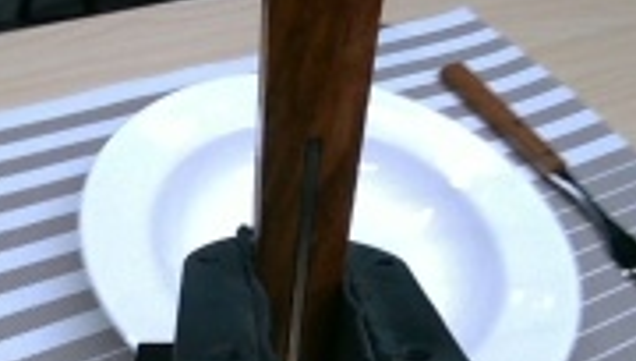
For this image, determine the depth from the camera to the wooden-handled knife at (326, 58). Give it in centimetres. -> 7.9 cm
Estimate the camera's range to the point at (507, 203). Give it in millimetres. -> 365 mm
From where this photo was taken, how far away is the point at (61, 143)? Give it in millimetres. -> 381 mm
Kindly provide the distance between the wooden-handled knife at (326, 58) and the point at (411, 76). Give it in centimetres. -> 40.9 cm
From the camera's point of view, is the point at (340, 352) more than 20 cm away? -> No
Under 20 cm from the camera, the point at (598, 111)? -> No
